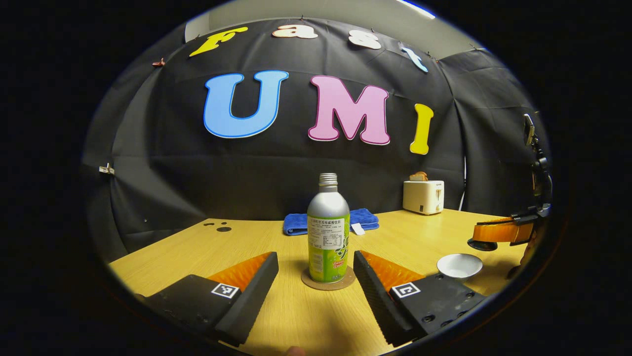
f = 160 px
The distance from the camera to the white toaster seen at (423,196) is 55.8cm.
Seen from the camera, of the surface at (432,218) and the round brown coaster seen at (329,287) the further one is the surface at (432,218).
From where the picture was taken, the surface at (217,89) is about 44.1cm away.
The z-distance from the camera to the surface at (257,66) is 46.5cm.
